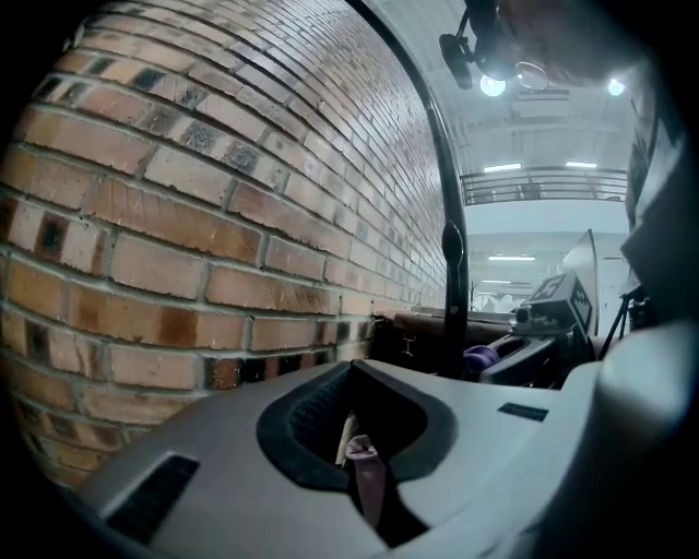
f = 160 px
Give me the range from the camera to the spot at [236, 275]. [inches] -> 7.7
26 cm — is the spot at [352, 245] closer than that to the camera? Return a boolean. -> false
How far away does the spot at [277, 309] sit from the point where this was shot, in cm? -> 24.4
